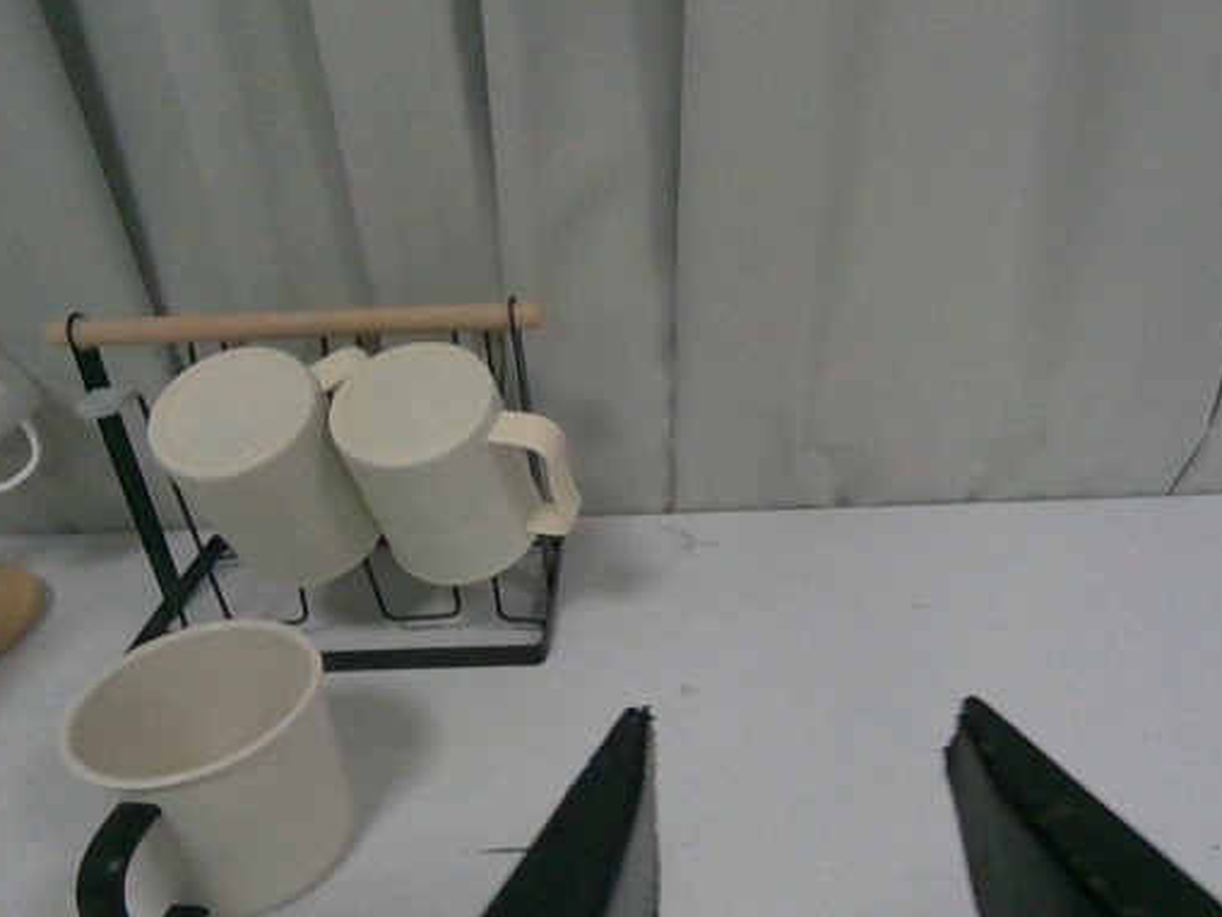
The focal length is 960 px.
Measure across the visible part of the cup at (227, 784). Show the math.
True span ~ 8.2 cm
Edges: (115, 809), (341, 760)
Apparent span = sqrt((341 - 115)**2 + (809 - 760)**2) = 231 px
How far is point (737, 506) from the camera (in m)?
0.645
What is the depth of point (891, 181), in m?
0.503
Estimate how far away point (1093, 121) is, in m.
0.490
